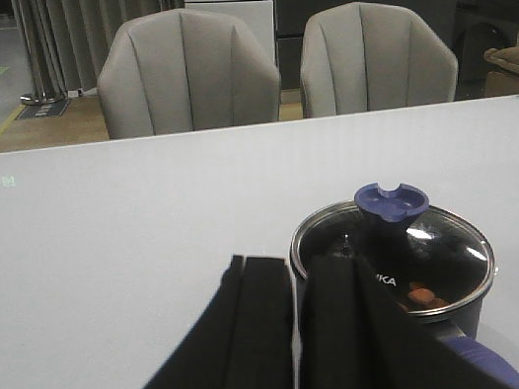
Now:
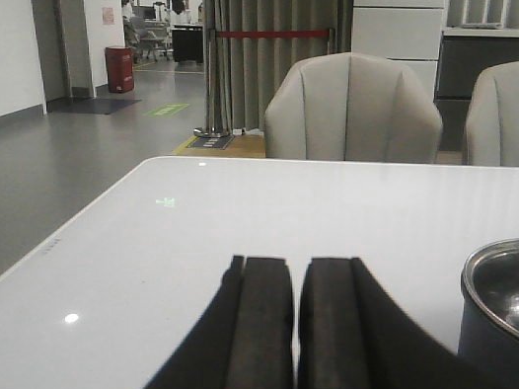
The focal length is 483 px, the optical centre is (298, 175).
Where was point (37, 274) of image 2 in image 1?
out of view
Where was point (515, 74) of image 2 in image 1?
[338, 20]
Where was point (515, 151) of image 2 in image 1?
[347, 92]
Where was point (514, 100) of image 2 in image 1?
[340, 44]
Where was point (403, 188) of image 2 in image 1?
[247, 153]
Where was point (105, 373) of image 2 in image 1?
out of view
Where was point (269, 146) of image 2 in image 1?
[109, 119]
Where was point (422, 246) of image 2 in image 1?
[267, 211]
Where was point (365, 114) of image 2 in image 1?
[205, 72]
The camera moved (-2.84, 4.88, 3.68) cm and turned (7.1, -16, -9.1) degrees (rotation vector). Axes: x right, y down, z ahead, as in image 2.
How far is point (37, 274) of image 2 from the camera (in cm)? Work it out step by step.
In image 1: out of view, so can't triangulate
Depth ≈ 49.9 cm
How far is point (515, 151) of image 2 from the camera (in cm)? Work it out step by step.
In image 1: (347, 92)
Lens distortion: small
With the camera's turn undone = (347, 92) rotated by (-7.1, 16, 9.1) degrees = (498, 169)
Shift in y = 169 - 151 = 18 px
Pixels from centre = 169 - 175 = -6 px
Depth = (focal length * move down - pixels from centre * move ahead) / shift = (483 * 4.88 - (-6) * 3.68) / 18 = (2357.04 - (-22.08)) / 18 = 2379.12 / 18 = 132.2 cm
